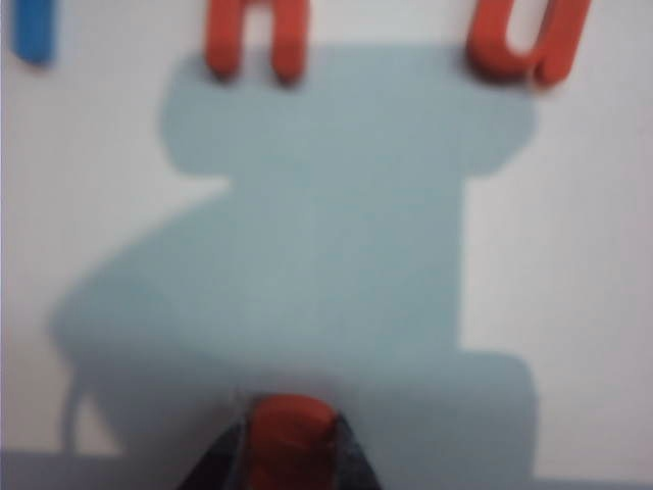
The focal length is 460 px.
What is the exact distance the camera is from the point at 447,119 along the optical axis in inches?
4.06

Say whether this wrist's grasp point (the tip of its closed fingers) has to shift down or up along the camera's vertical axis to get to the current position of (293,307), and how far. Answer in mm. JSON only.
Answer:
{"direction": "up", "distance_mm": 22}

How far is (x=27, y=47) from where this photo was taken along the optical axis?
4.18 inches

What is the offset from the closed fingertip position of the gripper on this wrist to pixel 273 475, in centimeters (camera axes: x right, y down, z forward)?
(-0.3, 1.1, 0.1)

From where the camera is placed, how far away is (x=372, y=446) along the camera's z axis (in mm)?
107

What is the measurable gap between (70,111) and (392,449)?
10.9 centimetres

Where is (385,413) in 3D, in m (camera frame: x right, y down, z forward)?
(0.012, 0.039, 0.107)

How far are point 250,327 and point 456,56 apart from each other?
0.077m

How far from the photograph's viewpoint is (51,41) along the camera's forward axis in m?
0.109

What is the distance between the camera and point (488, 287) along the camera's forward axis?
0.341 feet

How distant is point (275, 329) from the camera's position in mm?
108

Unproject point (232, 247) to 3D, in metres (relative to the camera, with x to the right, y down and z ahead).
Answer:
(-0.023, 0.001, 0.108)

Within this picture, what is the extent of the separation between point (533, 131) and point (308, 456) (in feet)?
0.276

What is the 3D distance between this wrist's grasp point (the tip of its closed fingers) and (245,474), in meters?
0.014

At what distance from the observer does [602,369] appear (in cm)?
10.3

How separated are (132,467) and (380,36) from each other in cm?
11.6

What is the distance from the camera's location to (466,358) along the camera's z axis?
10.5 cm

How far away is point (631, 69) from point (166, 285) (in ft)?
0.374

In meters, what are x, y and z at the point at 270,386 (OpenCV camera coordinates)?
(-0.014, 0.033, 0.108)

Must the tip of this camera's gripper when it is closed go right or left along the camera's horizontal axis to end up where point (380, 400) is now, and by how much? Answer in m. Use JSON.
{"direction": "right", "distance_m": 0.020}

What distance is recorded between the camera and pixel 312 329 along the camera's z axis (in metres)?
0.107
